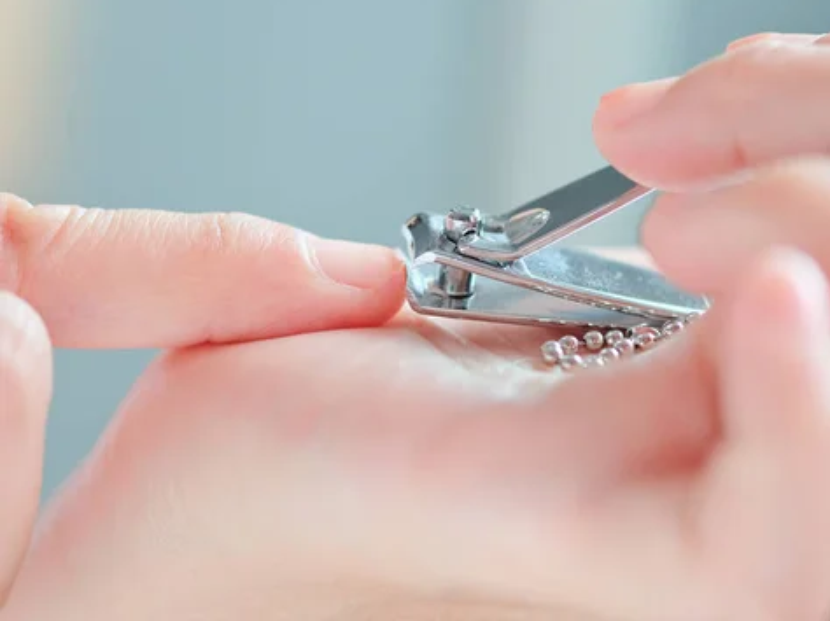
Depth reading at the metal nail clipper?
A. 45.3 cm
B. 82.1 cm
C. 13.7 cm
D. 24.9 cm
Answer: D
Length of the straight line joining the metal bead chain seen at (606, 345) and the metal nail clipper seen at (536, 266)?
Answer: 1.7 cm
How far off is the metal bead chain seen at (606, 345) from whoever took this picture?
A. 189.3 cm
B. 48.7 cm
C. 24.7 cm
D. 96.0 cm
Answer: C
